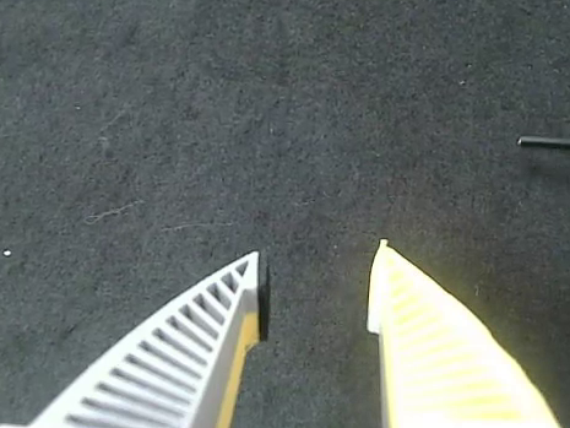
Operator: Point (x=326, y=352) further away than point (x=369, y=54)?
(A) No (B) Yes
Robot: A
Operator: Point (x=82, y=119) further away than point (x=310, y=334)?
(A) No (B) Yes
Robot: B
Operator: How far back from the lens is point (x=179, y=150)?
(A) 0.412 m (B) 0.202 m
Robot: B
